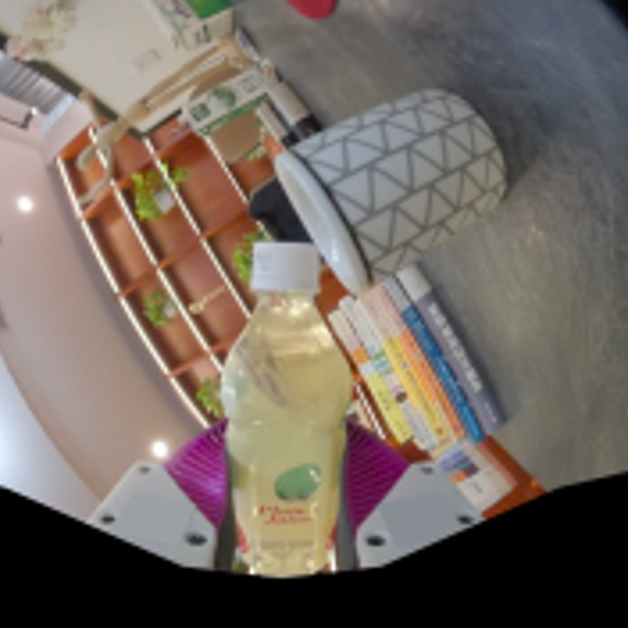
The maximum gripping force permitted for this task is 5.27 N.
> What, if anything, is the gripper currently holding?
The gripper is holding a clear bottle of pale yellow liquid.
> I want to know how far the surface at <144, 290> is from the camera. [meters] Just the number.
2.38
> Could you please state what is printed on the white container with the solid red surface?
The white container does not have a solid red surface; it bears a grey pattern of lines and triangles.
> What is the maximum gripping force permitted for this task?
The maximum permitted gripping force is 5.27 N.
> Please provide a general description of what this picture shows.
The picture shows a tilted indoor view in which a gripper with purple ridged fingers is positioned before a grey surface bearing a patterned container and a row of books, with shelves of green plants in the background.
